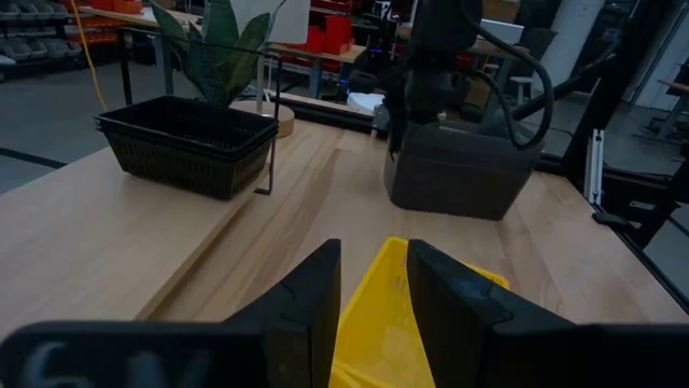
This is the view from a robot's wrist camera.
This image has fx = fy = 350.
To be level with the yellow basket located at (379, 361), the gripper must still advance 12.8cm.
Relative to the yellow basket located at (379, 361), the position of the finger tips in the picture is higher.
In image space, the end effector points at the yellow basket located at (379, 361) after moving down.
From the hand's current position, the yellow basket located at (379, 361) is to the right.
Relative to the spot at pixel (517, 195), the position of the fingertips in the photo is lower.
